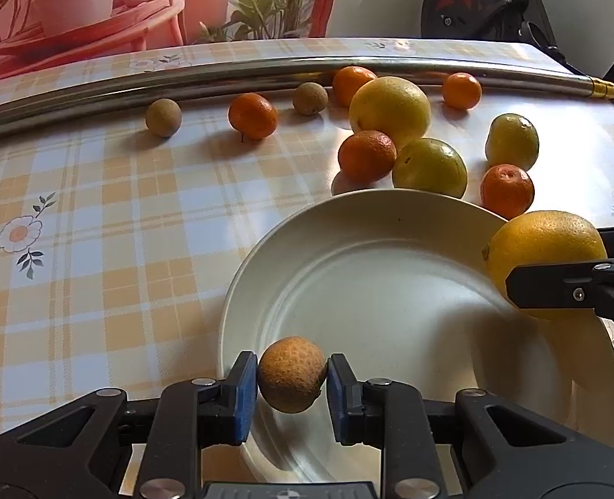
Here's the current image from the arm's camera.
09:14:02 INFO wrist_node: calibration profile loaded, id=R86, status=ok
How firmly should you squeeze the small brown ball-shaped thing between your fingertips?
Gently, so it isn't crushed.
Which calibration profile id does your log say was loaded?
R86
What's the distance to the spot at (495, 260) from the camera position (centimetres)? A rough figure will do. Number only.
20
How far does the small brown rough-skinned fruit at (291, 375) sit from the cream plate at (354, 238) (centimetres)? A rough figure will do. Number only.
11
What depth does the camera see the cream plate at (354, 238) at (centimetres)? A rough figure will do. Number only.
23
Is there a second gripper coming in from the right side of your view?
Yes, on the right.
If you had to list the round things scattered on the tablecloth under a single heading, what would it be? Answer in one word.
Fruit
Who is nearer to the camera, the small brown rough-skinned fruit at (291, 375) or the long metal tube at (182, 93)?
small brown rough-skinned fruit
